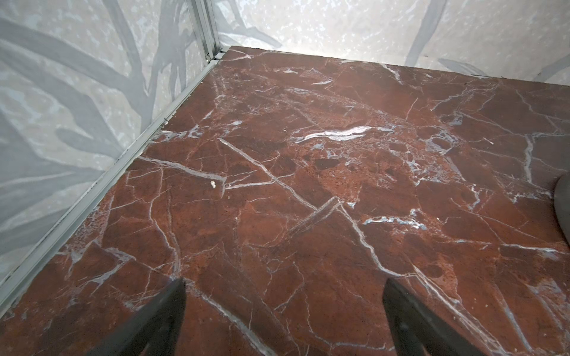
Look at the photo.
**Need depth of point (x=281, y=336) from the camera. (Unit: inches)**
Roughly 5.3 inches from the viewpoint.

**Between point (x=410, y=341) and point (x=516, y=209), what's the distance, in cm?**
approx 20.5 centimetres

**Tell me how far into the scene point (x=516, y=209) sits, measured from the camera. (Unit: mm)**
Roughly 189 millimetres.

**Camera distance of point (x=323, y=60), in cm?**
Roughly 35.1 centimetres.

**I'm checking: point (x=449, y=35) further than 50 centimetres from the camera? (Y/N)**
N.

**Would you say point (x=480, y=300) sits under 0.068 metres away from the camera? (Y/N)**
N.

